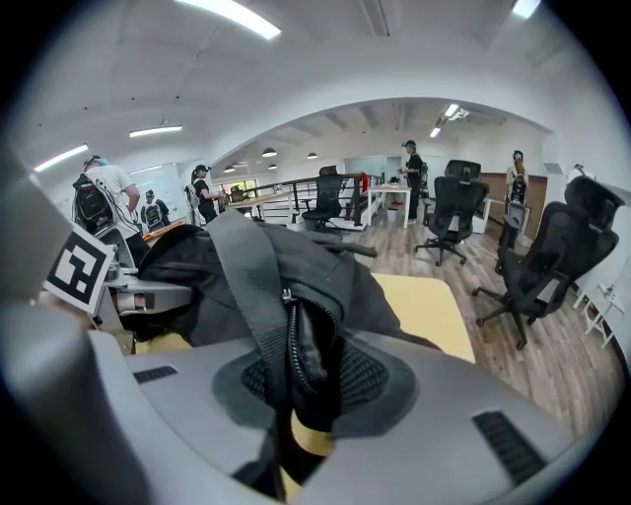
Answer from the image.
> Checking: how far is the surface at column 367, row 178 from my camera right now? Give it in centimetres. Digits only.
268.8
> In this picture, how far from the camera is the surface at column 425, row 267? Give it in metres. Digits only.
1.553
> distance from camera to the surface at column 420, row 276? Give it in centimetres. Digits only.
143.1
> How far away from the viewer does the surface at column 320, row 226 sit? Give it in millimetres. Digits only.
2628
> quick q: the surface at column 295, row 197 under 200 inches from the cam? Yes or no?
Yes
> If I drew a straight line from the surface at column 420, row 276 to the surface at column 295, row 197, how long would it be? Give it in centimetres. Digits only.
272.9
